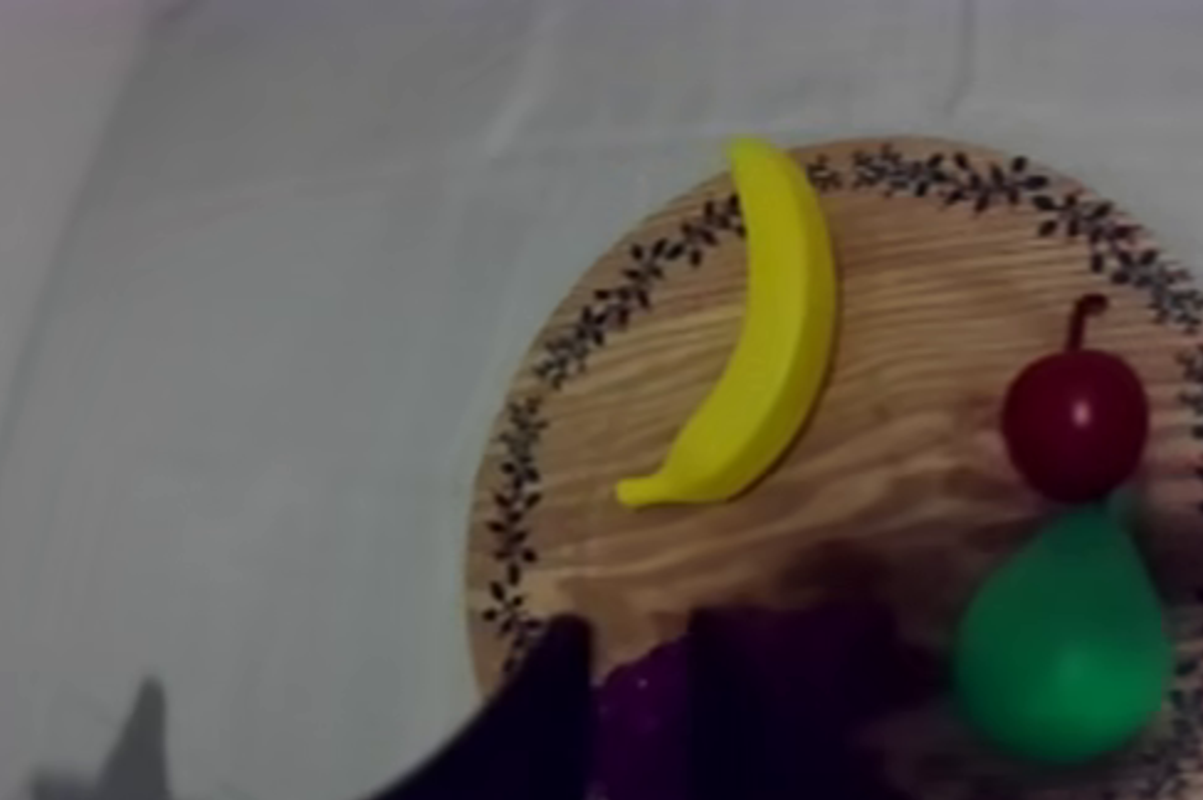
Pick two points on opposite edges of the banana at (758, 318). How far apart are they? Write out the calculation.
True span: about 12.6 cm
Opposite edges: (697, 503), (805, 177)
Span in pixels = sqrt((805 - 697)^2 + (503 - 177)^2) = 343 px
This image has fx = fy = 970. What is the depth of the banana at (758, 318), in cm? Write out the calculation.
Distance from the camera = focal length * true span / span in pixels = 970 * 12.6 / 343 = 35.6 cm
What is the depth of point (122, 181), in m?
0.64
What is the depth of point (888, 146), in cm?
35.5
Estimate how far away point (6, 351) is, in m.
0.64
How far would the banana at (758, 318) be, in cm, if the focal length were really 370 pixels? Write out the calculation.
Distance from the camera = focal length * true span / span in pixels = 370 * 12.6 / 343 = 13.6 cm
